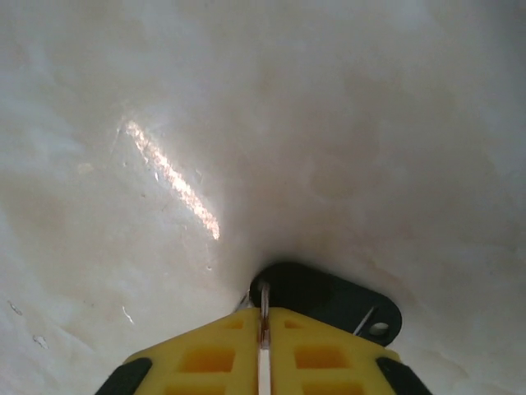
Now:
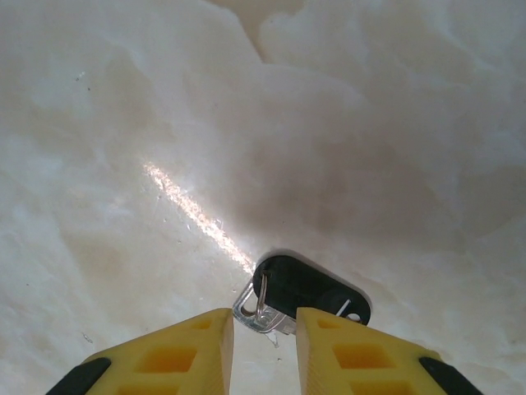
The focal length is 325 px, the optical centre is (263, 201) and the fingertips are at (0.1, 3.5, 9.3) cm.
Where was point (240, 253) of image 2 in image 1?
[223, 220]
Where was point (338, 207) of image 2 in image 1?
[361, 171]
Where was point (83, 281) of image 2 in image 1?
[12, 237]
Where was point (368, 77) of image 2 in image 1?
out of view
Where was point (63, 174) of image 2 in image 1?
out of view
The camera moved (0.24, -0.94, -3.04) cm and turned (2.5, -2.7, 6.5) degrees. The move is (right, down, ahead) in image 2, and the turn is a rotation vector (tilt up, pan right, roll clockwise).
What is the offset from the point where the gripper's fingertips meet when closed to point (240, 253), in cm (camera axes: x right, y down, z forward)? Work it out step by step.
Match in image 1: (223, 220)
Lens distortion: small
Without the rotation = (223, 220) rotated by (-2.5, 2.7, -6.5) degrees = (242, 238)
Disparity in y = 238 - 253 = -15 px
Pixels from centre = 238 - 201 = 37 px
Depth = (focal length · move down - pixels from centre · move ahead) / disparity = (325 · (-0.94) - 37 · (-3.04)) / (-15) = (-305.5 - (-112.48)) / (-15) = -193.02 / (-15) = 12.9 cm
Right of the camera = (x - centre x) · depth / focal length = (240 - 263) · 12.9 / 325 = -0.9 cm
Down from the camera = (y - centre y) · depth / focal length = (253 - 201) · 12.9 / 325 = 2.1 cm
Offset = (right, down, depth) - fingertips = (-0.9, 2.1, 12.9) - (0.1, 3.5, 9.3) = (-1.0, -1.4, 3.6) cm
Between the fingers? no
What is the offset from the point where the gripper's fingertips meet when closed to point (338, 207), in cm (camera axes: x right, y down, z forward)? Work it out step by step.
Match in image 1: (361, 171)
Lens distortion: small
Without the rotation = (361, 171) rotated by (-2.5, 2.7, -6.5) degrees = (374, 173)
Disparity in x = 374 - 338 = 36 px
Pixels from centre = 374 - 263 = 111 px
Depth = (focal length · move right - pixels from centre · move ahead) / disparity = (325 · 0.24 - 111 · (-3.04)) / 36 = (78 - (-337.44)) / 36 = 415.44 / 36 = 11.5 cm
Right of the camera = (x - centre x) · depth / focal length = (338 - 263) · 11.5 / 325 = 2.7 cm
Down from the camera = (y - centre y) · depth / focal length = (207 - 201) · 11.5 / 325 = 0.2 cm
Offset = (right, down, depth) - fingertips = (2.7, 0.2, 11.5) - (0.1, 3.5, 9.3) = (2.6, -3.3, 2.2) cm
Between the fingers? no
